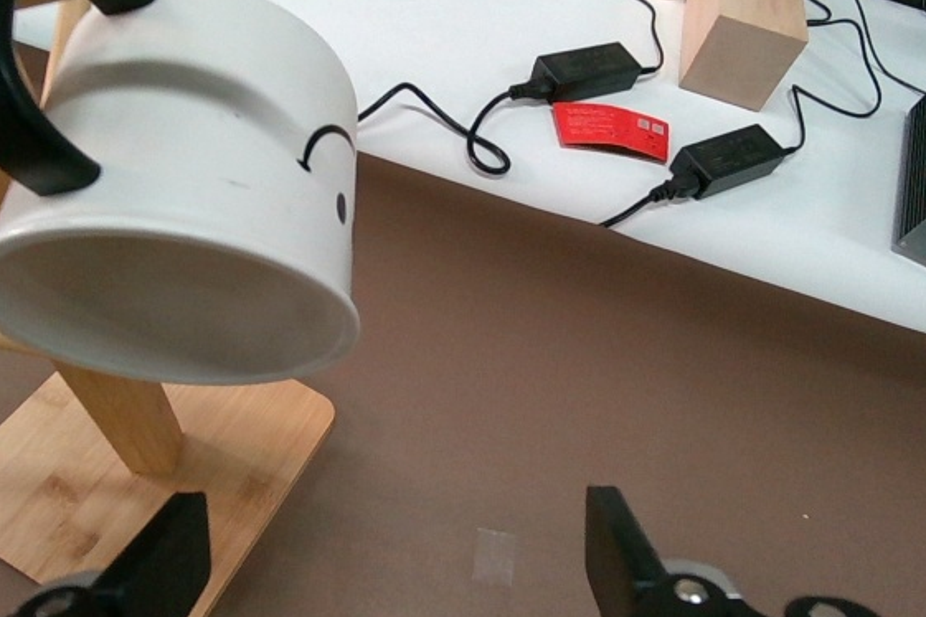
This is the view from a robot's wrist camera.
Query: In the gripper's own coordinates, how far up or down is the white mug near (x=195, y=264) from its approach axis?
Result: up: 2.4 in
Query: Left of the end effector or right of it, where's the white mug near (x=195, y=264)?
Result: left
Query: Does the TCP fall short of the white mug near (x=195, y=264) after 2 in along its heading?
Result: nope
